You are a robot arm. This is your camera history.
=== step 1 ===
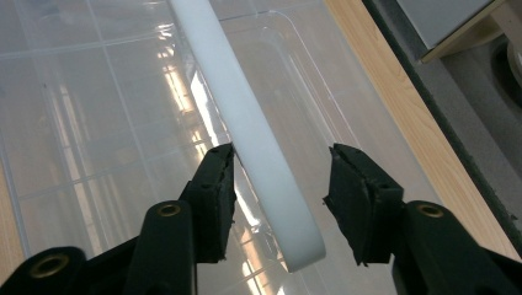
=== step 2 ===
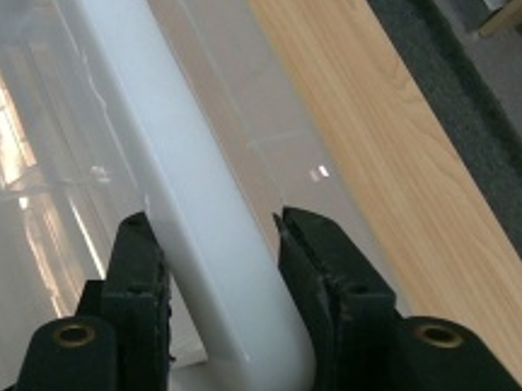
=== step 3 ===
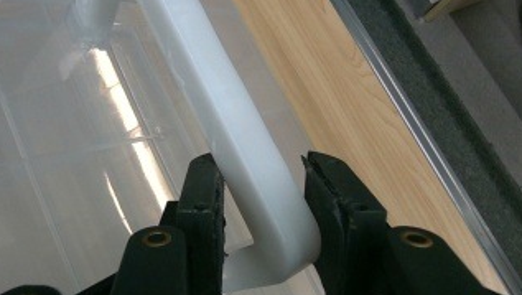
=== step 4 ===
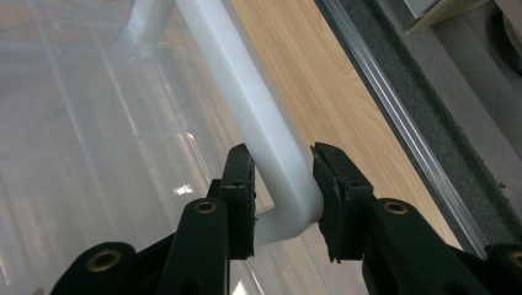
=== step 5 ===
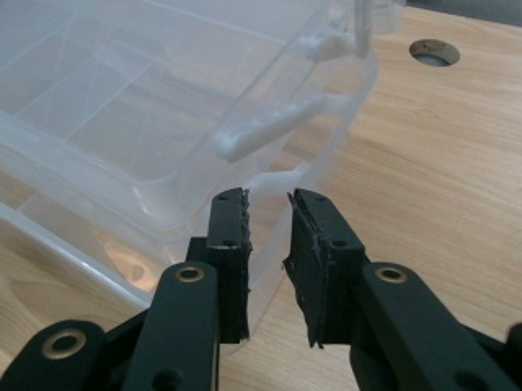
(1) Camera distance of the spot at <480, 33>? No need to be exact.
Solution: 39 centimetres.
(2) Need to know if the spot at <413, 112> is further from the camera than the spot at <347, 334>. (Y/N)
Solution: Y.
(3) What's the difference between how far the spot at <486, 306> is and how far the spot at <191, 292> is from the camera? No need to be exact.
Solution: 15 centimetres.
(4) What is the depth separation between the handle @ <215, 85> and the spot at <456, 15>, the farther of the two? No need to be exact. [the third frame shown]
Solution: 137 centimetres.
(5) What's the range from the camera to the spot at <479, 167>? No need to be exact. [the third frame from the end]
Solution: 126 centimetres.
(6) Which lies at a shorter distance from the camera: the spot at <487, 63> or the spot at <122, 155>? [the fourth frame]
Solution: The spot at <122, 155>.
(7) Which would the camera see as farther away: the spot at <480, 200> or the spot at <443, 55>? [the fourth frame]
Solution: The spot at <443, 55>.
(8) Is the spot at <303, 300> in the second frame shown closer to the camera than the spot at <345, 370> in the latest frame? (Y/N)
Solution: Y.
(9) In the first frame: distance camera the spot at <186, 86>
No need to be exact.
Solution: 32 centimetres.
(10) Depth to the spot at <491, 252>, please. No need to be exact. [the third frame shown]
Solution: 116 centimetres.
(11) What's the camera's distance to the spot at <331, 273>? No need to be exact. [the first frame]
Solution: 29 centimetres.
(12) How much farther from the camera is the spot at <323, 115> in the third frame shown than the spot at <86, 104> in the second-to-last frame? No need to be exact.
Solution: 10 centimetres.
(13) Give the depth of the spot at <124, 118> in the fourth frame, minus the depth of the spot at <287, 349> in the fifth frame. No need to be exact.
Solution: 12 centimetres.
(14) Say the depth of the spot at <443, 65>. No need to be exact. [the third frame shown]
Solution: 136 centimetres.
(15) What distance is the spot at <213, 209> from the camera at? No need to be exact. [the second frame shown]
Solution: 9 centimetres.
